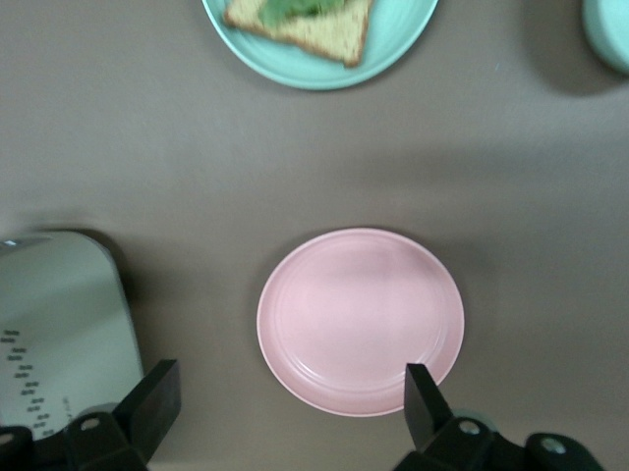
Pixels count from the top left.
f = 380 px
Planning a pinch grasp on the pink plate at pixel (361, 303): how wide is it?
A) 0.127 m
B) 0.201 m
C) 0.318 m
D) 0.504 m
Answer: B)
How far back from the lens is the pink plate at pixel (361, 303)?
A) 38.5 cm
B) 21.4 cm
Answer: A)
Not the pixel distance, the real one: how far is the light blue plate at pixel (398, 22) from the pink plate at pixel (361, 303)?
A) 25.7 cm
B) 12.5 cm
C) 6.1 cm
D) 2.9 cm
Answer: A)
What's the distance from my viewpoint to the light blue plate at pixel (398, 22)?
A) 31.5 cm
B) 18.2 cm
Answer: A)
